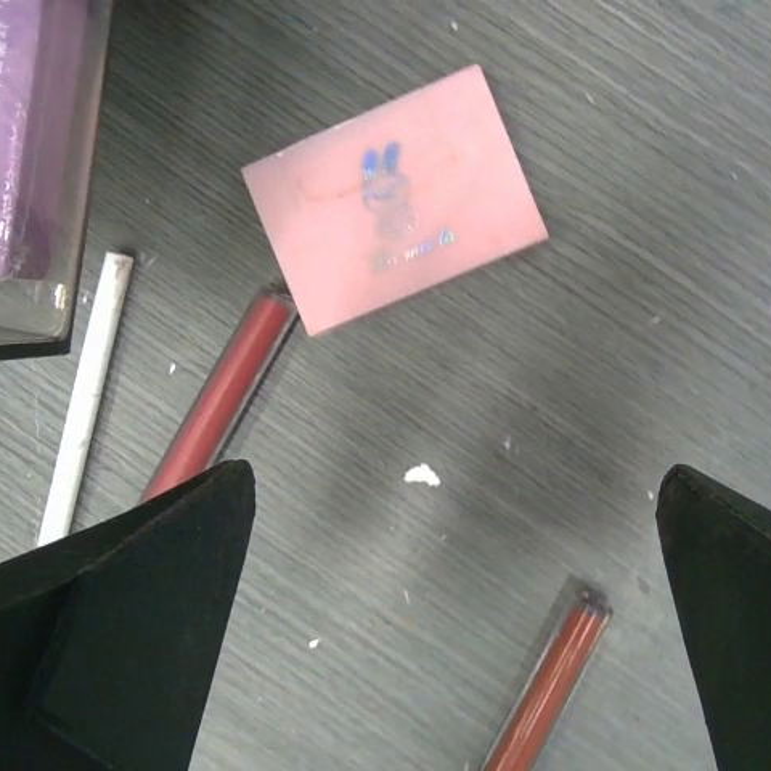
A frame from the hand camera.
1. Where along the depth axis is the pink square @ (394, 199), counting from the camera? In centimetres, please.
19 cm
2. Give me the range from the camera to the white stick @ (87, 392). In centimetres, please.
21 cm
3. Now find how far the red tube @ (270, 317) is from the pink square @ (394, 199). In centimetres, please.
5 cm
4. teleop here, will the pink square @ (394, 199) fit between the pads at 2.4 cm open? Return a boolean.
false
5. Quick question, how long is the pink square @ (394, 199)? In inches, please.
3 in
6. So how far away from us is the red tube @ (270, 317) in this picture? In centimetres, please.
20 cm
